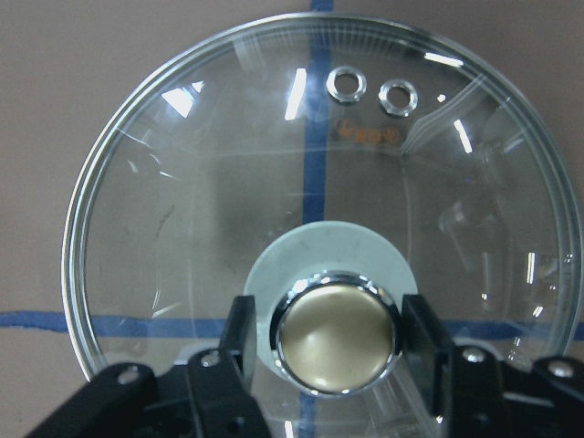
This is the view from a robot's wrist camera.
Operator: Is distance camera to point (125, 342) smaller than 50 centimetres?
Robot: yes
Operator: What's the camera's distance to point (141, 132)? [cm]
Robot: Point (141, 132) sits about 19.6 centimetres away.
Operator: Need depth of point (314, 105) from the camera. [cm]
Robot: 19.5 centimetres, roughly.
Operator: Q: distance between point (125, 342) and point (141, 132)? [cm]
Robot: They're about 10.3 centimetres apart.
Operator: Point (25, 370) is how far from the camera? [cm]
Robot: 21.3 centimetres or so.
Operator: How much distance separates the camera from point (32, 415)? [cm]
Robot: 21.8 centimetres, roughly.
